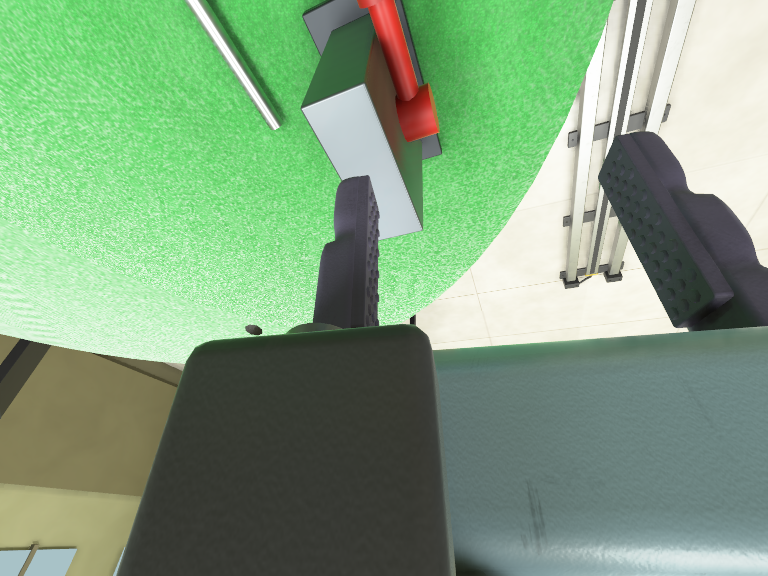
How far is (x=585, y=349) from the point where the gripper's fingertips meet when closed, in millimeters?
82

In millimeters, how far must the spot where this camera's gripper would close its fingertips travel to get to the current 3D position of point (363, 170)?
165

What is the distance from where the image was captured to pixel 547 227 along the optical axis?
1.55 m

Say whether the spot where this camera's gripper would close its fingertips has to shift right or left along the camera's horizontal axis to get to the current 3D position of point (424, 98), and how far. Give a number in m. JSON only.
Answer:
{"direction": "right", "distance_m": 0.037}

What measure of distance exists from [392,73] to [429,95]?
0.04 metres

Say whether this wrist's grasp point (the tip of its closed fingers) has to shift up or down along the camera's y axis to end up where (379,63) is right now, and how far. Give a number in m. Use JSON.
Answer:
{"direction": "up", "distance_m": 0.143}

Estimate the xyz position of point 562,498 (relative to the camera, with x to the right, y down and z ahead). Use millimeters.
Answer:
(24, 28, 44)

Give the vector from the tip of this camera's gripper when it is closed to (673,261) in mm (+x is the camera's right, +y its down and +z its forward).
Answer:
(70, 27, -37)

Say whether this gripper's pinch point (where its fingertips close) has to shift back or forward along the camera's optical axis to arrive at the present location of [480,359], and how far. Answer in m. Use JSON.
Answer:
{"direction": "back", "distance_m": 0.058}

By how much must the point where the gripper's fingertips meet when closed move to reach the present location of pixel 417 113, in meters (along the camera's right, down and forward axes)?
(0.032, -0.118, 0.174)

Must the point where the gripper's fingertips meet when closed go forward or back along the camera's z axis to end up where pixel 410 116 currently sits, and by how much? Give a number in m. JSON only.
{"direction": "forward", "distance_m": 0.176}

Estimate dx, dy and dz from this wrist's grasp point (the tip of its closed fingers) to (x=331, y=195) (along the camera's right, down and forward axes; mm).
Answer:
(-74, -102, 369)

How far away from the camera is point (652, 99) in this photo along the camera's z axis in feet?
3.42

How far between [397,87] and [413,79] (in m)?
0.01

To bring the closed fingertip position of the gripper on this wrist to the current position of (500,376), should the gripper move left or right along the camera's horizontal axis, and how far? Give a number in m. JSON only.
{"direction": "right", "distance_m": 0.021}

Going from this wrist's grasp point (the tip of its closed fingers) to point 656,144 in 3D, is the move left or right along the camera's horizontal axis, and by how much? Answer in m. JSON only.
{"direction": "right", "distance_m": 0.077}

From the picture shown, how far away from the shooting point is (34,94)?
38.8 centimetres

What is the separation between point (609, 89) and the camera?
1.06 metres

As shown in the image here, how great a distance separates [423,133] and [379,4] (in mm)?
98

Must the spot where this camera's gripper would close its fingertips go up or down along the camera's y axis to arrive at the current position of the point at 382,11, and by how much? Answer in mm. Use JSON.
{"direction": "up", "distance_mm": 167}
